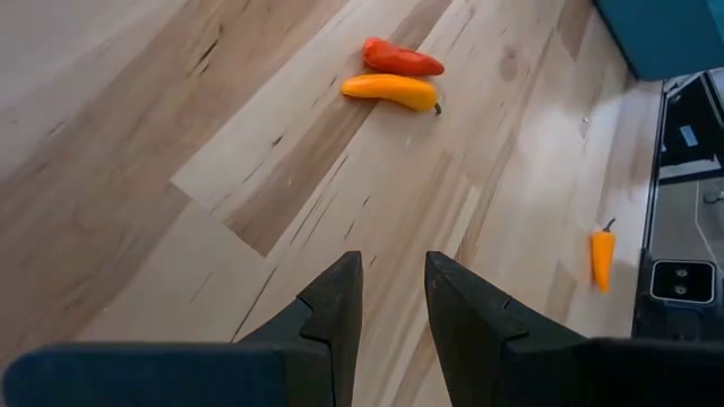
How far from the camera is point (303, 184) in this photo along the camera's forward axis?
6.14 inches

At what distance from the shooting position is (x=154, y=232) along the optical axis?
12.1 centimetres

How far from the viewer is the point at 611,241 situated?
0.996 feet

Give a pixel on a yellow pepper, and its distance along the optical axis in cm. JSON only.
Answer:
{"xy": [390, 91], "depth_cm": 18.1}

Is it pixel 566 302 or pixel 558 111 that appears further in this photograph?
pixel 558 111

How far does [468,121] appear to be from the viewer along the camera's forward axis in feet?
0.76

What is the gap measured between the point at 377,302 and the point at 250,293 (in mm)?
60

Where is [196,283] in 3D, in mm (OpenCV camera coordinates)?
(-58, 26, 126)

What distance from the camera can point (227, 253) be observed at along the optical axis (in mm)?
134

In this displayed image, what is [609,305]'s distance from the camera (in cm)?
31.3

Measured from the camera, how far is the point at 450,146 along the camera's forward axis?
0.22 metres

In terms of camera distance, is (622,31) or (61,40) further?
(622,31)

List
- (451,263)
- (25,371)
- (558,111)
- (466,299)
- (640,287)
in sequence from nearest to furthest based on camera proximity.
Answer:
(25,371)
(466,299)
(451,263)
(558,111)
(640,287)

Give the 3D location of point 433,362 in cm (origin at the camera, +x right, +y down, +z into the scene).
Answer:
(3.5, 7.9, 18.6)

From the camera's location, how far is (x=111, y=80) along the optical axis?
119 millimetres

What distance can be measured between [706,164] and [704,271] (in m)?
0.47

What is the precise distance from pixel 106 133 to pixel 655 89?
608 millimetres

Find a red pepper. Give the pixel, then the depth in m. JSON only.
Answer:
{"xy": [402, 57], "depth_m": 0.191}

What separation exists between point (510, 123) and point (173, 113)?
217 millimetres
